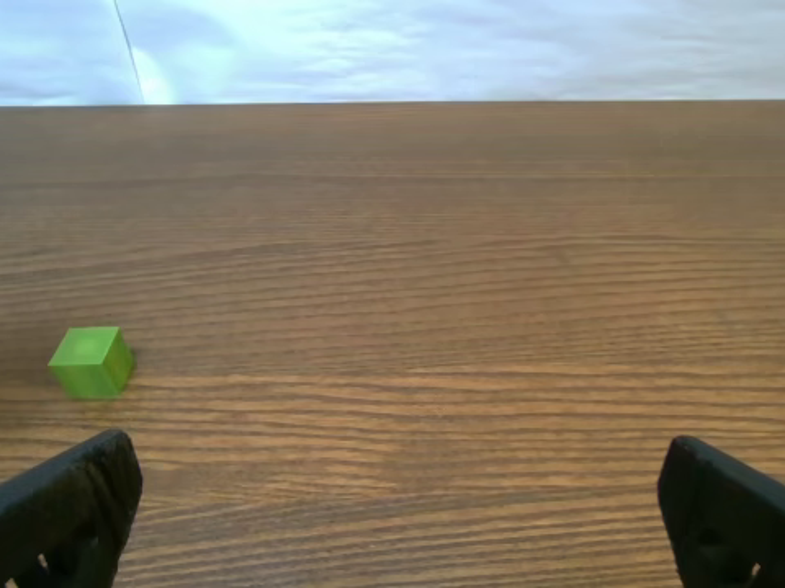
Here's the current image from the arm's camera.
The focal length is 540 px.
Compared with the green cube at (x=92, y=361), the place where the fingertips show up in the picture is lower.
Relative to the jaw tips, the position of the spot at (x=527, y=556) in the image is lower.
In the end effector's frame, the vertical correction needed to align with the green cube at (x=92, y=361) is 80 mm down.
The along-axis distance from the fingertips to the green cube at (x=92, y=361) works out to 144 mm.
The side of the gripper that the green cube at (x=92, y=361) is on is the left.
